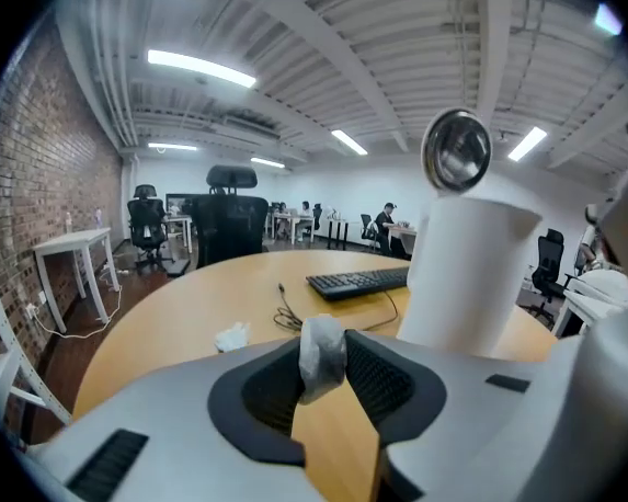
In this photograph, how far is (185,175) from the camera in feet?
12.461

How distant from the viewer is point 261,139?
3418mm

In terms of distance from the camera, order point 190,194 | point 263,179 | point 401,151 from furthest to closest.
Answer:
point 263,179, point 190,194, point 401,151

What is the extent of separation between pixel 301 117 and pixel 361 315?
379.9 centimetres

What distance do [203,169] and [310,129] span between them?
10.525 ft

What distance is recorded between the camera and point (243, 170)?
1081mm

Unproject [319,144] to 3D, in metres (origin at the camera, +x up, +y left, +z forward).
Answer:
(2.986, -0.121, 4.186)

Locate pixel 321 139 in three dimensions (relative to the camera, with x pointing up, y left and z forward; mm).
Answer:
(2585, -149, 3447)

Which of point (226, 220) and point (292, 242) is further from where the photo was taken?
point (292, 242)

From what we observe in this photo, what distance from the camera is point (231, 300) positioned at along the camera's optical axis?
1.061 ft

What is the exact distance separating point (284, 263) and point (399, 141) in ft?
12.840

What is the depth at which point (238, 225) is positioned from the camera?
3.535 ft

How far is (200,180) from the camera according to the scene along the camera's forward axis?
4076 millimetres

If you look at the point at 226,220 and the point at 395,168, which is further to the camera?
the point at 395,168

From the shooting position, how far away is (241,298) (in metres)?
0.334

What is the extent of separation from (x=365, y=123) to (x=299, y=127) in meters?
1.373

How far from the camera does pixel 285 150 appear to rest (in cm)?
437.1

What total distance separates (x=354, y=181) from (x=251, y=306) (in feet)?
15.096

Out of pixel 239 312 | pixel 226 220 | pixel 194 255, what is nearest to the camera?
pixel 239 312

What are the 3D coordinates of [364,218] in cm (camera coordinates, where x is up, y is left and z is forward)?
(75.7, -116.3, 370.5)

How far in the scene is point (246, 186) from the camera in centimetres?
110.4

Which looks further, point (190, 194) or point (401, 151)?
point (190, 194)

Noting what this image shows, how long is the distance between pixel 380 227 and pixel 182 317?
11.964ft
